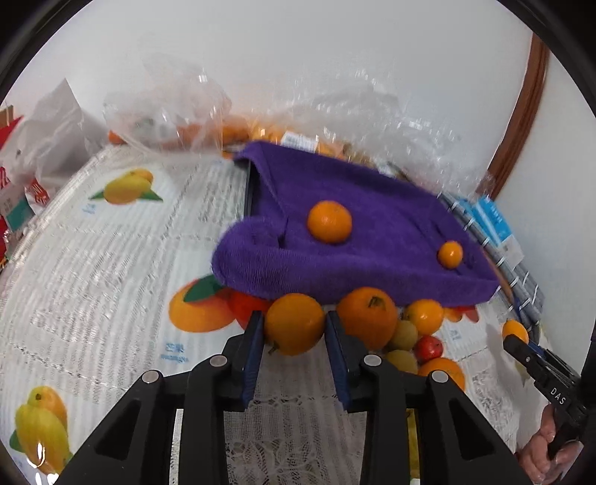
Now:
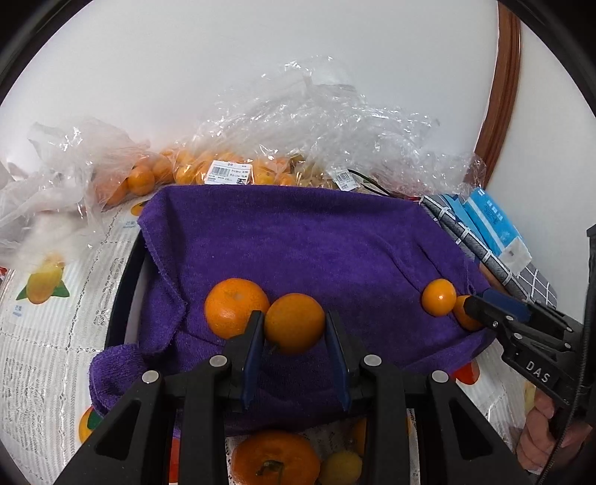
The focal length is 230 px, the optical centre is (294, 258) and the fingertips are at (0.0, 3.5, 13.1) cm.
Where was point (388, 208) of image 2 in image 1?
[415, 195]
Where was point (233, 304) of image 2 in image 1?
[335, 214]
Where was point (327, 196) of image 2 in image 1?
[373, 176]
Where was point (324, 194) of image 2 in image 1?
[373, 173]
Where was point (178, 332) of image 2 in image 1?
[286, 230]
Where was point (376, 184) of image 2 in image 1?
[407, 177]
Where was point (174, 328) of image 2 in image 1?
[284, 227]
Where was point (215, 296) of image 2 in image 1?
[319, 207]
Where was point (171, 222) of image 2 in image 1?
[266, 164]
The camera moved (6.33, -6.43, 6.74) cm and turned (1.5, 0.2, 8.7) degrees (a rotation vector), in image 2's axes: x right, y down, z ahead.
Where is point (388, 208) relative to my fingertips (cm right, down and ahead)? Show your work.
Match in image 1: (415, 195)
Lens distortion: too large to triangulate
Depth by eye ≈ 27.6 cm
Right of the camera ≈ 12.3 cm
Down from the camera ≈ -6.6 cm
From the fingertips = (right, down, depth) - fingertips = (12.3, -6.6, 27.6) - (0.0, 3.5, 13.1) = (12.3, -10.1, 14.5) cm
If I closed now, would that point be between the fingertips? no
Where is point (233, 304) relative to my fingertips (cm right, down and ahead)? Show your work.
Match in image 1: (335, 214)
Lens distortion: small
Without the rotation = (335, 214) rotated by (-1.5, -0.2, -8.7) degrees = (327, 215)
Parallax in x = 327 - 233 = 94 px
Pixels from centre = 327 - 294 = 33 px
Depth = (focal length * move right - pixels from centre * move ahead) / parallax = (230 * 6.33 - 33 * 6.74) / 94 = (1455.9 - 222.42) / 94 = 1233.48 / 94 = 13.1 cm
Right of the camera = (x - centre x) * depth / focal length = (233 - 294) * 13.1 / 230 = -3.5 cm
Down from the camera = (y - centre y) * depth / focal length = (304 - 258) * 13.1 / 230 = 2.6 cm
From the fingertips = (right, down, depth) - fingertips = (-3.5, 2.6, 13.1) - (0.0, 3.5, 13.1) = (-3.5, -0.9, 0.0) cm
If I closed now, would that point be between the fingertips? maybe
